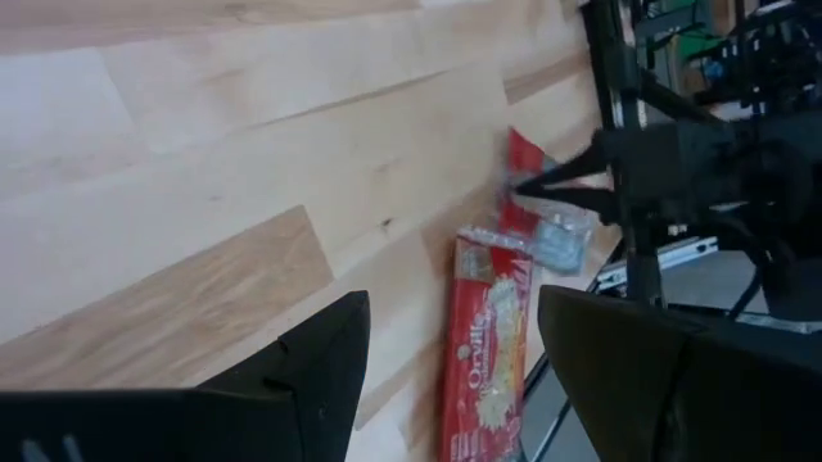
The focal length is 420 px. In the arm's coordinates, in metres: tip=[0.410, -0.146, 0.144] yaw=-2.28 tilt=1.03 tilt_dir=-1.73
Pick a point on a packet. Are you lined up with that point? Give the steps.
Packet: pixel (555, 236)
Going straight down, the gripper lands at: (190, 297)
Error right in the image ≈ 0.299 m
Error up in the image ≈ 0.049 m
Image right, in the arm's axes = (cos(yaw), sin(yaw)) = (cos(-2.28), sin(-2.28)) = (-0.651, -0.759)
Image up, in the arm's axes = (-sin(yaw), cos(yaw)) = (0.759, -0.651)
Move = error right × image right + error up × image up = 0.299 × (-0.651, -0.759) + 0.049 × (0.759, -0.651) = (-0.157, -0.259) m
Target = tip + move = (0.410, -0.146) + (-0.157, -0.259) = (0.253, -0.405) m
Length of the move = √((-0.157)² + (-0.259)²) = 0.303 m
Lined up (within 0.02 m)? 0.303 ≥ 0.02, so no
